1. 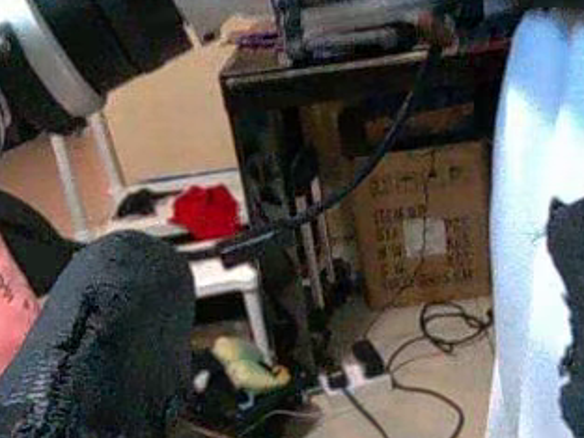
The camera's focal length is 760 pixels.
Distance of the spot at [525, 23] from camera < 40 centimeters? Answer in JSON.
{"value": true}
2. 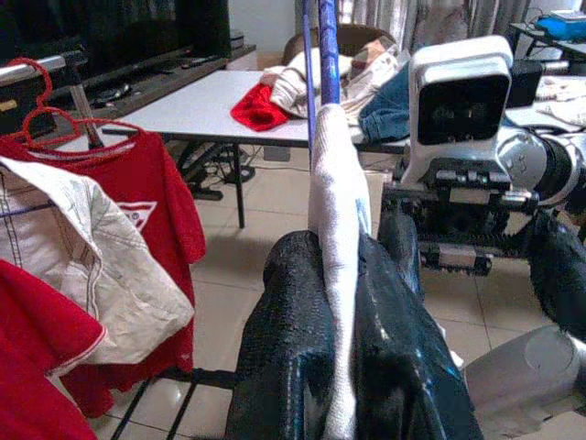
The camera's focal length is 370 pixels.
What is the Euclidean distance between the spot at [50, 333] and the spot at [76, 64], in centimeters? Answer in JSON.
{"value_cm": 46.1}
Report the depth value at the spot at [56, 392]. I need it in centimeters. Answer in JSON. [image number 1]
{"value_cm": 6.8}
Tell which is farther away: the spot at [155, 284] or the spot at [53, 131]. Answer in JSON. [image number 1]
{"value": "spot at [53, 131]"}
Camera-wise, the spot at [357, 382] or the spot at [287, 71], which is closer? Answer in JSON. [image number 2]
{"value": "spot at [357, 382]"}
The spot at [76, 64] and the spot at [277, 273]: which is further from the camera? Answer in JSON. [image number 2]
{"value": "spot at [76, 64]"}
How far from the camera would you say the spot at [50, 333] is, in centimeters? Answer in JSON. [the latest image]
{"value_cm": 44.5}
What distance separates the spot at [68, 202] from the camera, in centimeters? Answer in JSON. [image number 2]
{"value_cm": 48.8}
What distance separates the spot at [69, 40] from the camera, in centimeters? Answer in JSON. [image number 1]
{"value_cm": 25.9}
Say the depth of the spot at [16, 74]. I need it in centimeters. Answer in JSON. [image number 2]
{"value_cm": 53.8}
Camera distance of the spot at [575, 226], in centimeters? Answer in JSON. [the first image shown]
{"value_cm": 9.2}
